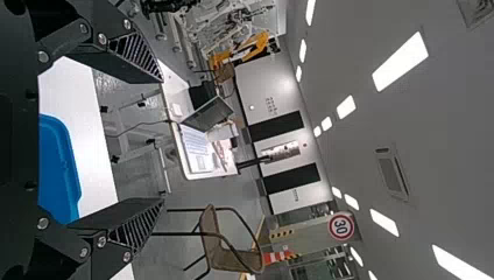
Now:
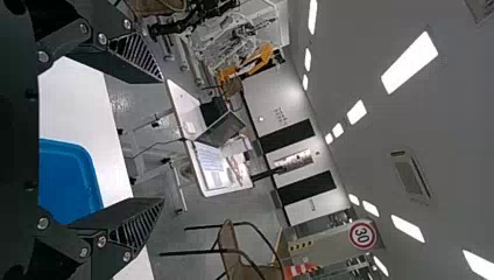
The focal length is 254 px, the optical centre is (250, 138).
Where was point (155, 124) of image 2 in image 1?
[141, 103]
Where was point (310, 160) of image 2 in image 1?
[297, 151]
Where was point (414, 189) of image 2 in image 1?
[394, 186]
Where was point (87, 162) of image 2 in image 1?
[64, 135]
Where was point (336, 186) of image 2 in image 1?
[320, 178]
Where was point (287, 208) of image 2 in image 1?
[271, 196]
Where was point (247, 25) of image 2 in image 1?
[244, 10]
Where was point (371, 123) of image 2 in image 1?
[359, 118]
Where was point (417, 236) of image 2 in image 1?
[393, 230]
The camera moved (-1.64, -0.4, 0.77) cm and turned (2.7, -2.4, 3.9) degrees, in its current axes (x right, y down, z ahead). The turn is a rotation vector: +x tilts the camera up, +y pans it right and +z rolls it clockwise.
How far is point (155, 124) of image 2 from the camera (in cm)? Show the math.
In image 1: (141, 103)
Lens distortion: small
Without the rotation = (141, 103) rotated by (-2.7, 2.4, -3.9) degrees = (152, 123)
Shift in x = 152 − 155 = -3 px, too small to triangulate
Depth by eye ≈ 130.0 cm
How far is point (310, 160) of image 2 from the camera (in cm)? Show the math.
In image 1: (297, 151)
Lens distortion: small
Without the rotation = (297, 151) rotated by (-2.7, 2.4, -3.9) degrees = (309, 160)
Shift in x = 309 − 310 = -1 px, too small to triangulate
Depth by eye ≈ 866.8 cm
